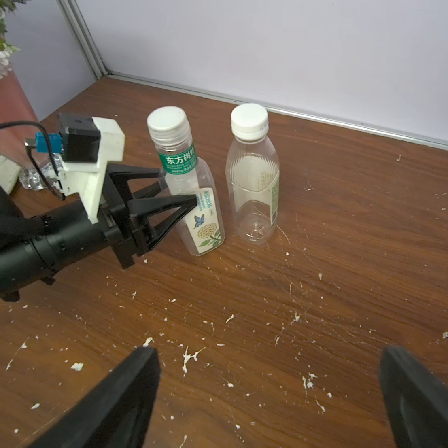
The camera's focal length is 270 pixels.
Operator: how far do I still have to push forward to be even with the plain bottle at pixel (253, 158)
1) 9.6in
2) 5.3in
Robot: 1) 9.6in
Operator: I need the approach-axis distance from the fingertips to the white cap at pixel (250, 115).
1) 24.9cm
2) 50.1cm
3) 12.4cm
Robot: 1) 24.9cm
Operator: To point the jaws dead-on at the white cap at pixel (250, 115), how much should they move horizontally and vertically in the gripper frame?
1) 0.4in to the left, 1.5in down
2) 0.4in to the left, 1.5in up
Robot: 2) 0.4in to the left, 1.5in up
